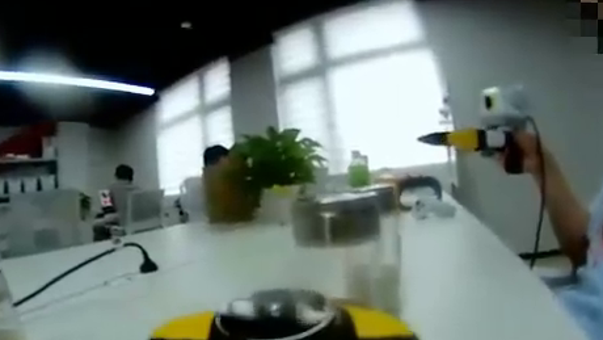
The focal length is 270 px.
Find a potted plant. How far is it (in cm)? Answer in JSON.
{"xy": [281, 159], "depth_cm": 99.0}
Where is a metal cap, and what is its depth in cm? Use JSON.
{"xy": [342, 218], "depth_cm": 14.6}
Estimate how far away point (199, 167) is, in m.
3.62
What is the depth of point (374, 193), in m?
0.16
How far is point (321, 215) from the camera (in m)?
0.15
